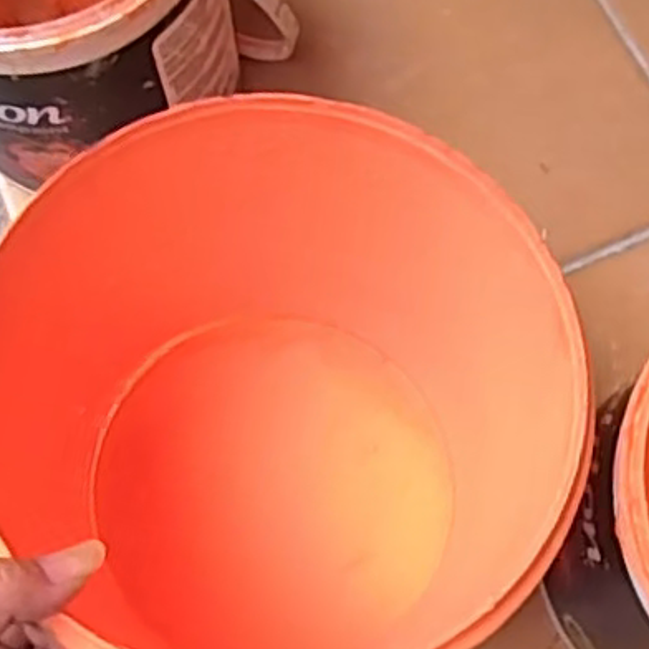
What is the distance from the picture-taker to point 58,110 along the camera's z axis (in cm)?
47.4

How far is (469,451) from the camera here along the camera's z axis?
527 millimetres

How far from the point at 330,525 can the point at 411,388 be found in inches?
3.39

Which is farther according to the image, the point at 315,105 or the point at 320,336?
the point at 320,336

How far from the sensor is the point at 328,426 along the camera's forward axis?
1.749 feet

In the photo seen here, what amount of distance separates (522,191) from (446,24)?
126mm

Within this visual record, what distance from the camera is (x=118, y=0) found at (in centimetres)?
41.8

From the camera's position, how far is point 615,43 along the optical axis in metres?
0.62

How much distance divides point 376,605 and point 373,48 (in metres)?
0.34

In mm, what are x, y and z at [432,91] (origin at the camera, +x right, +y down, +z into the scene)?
(68, -146, 610)

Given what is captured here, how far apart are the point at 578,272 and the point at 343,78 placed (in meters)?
0.19

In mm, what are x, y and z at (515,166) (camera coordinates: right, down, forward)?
(115, -96, 595)

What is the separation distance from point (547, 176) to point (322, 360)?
0.589 feet

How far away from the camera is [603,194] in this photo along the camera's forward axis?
591 millimetres

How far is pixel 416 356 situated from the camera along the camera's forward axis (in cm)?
54.6

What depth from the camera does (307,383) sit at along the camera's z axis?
541 mm

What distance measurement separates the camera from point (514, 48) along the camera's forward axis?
24.44 inches

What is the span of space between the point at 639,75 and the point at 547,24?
0.219 feet

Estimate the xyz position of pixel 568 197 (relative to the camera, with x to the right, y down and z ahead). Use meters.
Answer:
(0.145, -0.076, 0.590)
